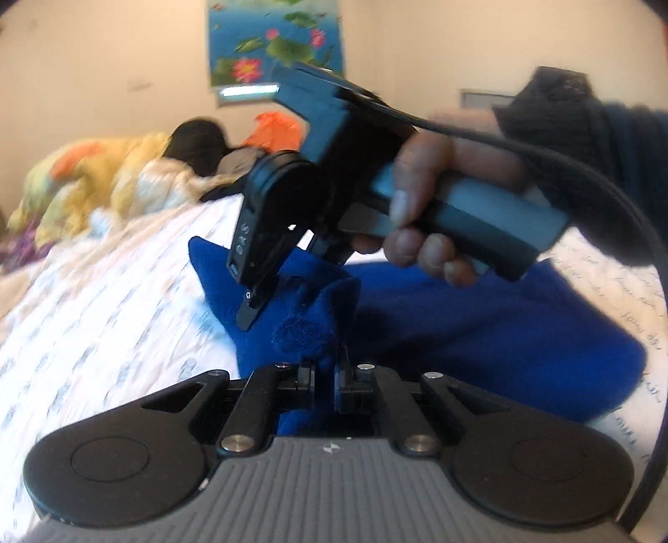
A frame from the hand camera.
Comparing the bed at x=105, y=318 and the spot at pixel x=340, y=462, the smaller distance from the camera belongs to the spot at pixel x=340, y=462.
Seen from the camera, the spot at pixel x=75, y=254 lies at a depth of 47 cm.
The camera sees the spot at pixel x=469, y=277 at a depth of 13 cm.
The vector from the spot at pixel x=595, y=308 to the bed at x=105, y=318 has a length of 56 cm.
The range from the camera to the spot at pixel x=527, y=284 is 29 cm.
The distance of the spot at pixel x=340, y=462 from the spot at pixel x=75, y=254 is about 66 cm.
The picture puts the spot at pixel x=398, y=495 at a depth of 4 cm.
